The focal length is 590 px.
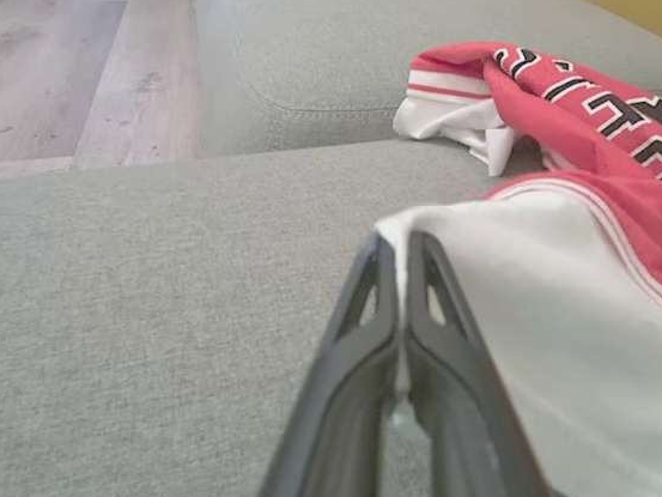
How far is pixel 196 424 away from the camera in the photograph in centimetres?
18.1

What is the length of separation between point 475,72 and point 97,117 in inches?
43.21

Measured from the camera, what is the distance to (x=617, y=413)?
0.130m

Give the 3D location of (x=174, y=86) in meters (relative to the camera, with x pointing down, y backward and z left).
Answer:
(-0.384, -1.406, 0.367)

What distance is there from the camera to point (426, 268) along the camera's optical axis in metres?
0.095

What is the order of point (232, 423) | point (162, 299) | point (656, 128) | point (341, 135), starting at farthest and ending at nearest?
point (341, 135) > point (656, 128) > point (162, 299) > point (232, 423)

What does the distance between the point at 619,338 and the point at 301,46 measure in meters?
0.510

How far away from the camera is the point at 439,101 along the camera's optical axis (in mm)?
359

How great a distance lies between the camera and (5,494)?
0.166m

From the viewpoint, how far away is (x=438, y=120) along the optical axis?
36.1cm

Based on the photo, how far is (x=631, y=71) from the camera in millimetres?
565

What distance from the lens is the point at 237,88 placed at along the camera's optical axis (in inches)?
22.54

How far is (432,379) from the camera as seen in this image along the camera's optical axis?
0.254ft

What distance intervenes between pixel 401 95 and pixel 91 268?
0.345 meters

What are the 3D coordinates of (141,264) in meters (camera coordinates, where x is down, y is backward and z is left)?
(0.006, -0.247, 0.075)

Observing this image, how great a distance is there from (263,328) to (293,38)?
450 millimetres

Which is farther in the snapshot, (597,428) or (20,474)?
(20,474)

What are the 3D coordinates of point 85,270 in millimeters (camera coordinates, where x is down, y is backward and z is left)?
(8, -245, 96)

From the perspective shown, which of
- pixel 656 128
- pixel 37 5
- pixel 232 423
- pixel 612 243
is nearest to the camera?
pixel 612 243

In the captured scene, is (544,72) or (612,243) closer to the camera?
(612,243)

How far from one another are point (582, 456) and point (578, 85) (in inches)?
7.84

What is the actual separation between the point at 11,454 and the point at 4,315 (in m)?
0.065

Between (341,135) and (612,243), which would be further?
(341,135)
